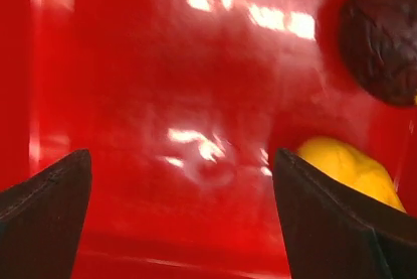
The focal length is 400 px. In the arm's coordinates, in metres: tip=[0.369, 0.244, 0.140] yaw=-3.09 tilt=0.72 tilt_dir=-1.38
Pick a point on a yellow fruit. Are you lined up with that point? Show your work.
Yellow fruit: at (351, 168)
Spot straight below the gripper: (205, 108)
Error right in the image ~ 0.082 m
Error up in the image ~ -0.024 m
Image right, in the arm's axes = (cos(yaw), sin(yaw)) = (cos(-3.09), sin(-3.09)) = (-0.999, -0.052)
Image up, in the arm's axes = (-sin(yaw), cos(yaw)) = (0.052, -0.999)
Move = error right * image right + error up * image up = 0.082 * (-0.999, -0.052) + (-0.024) * (0.052, -0.999) = (-0.083, 0.020) m
Target = tip + move = (0.369, 0.244) + (-0.083, 0.020) = (0.286, 0.264) m
Distance to move = sqrt((-0.083)**2 + 0.020**2) = 0.085 m
Lined up (within 0.02 m)? 0.085 >= 0.02, so no
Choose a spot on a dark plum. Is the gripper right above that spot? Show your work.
Dark plum: at (406, 38)
Spot straight below the gripper: (205, 108)
Error right in the image ~ 0.098 m
Error up in the image ~ 0.045 m
Image right, in the arm's axes = (cos(yaw), sin(yaw)) = (cos(-3.09), sin(-3.09)) = (-0.999, -0.052)
Image up, in the arm's axes = (-sin(yaw), cos(yaw)) = (0.052, -0.999)
Move = error right * image right + error up * image up = 0.098 * (-0.999, -0.052) + 0.045 * (0.052, -0.999) = (-0.096, -0.050) m
Target = tip + move = (0.369, 0.244) + (-0.096, -0.050) = (0.273, 0.194) m
Distance to move = sqrt((-0.096)**2 + (-0.050)**2) = 0.108 m
Lined up (within 0.02 m)? 0.108 >= 0.02, so no
